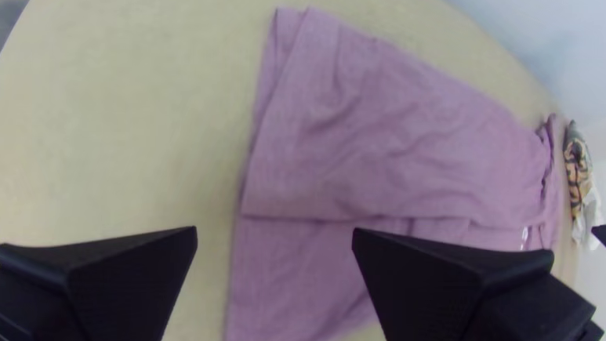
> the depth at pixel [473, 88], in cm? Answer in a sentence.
From the viewpoint of this photo, pixel [473, 88] is 27.8 centimeters away.
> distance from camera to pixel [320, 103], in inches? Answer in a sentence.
Pixel [320, 103] is at a depth of 7.9 inches.
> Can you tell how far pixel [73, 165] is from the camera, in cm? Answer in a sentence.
Looking through the camera, pixel [73, 165] is about 13.4 centimeters away.
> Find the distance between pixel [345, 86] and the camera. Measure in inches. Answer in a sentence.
Looking through the camera, pixel [345, 86] is about 8.3 inches away.
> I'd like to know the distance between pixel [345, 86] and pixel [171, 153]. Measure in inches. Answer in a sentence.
Between pixel [345, 86] and pixel [171, 153], the distance is 5.6 inches.
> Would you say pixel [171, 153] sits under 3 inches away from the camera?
No
